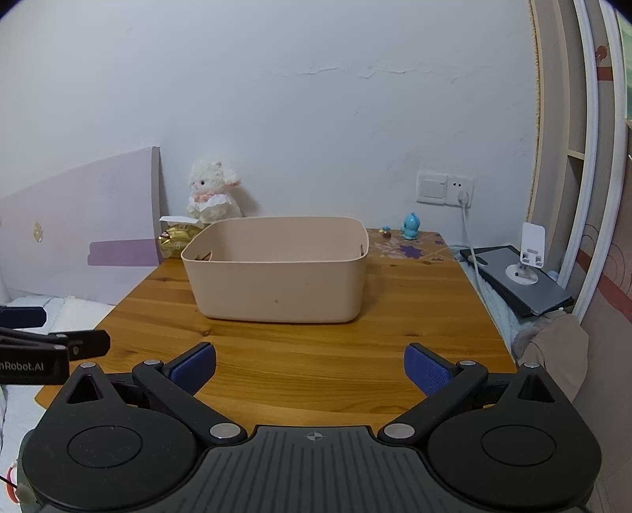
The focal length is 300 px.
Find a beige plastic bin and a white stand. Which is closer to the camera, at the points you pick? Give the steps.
Beige plastic bin: pixel (277, 276), depth ≈ 41.1 cm
White stand: pixel (521, 276), depth ≈ 64.1 cm
Depths: 41.1 < 64.1
Closer to the camera: beige plastic bin
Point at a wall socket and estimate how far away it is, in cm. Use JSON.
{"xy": [460, 193], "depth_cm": 76.7}
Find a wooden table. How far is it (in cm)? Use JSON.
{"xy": [316, 355], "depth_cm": 41.2}
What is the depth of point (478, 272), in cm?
70.5
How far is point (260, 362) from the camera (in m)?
0.401
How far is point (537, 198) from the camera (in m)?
0.711
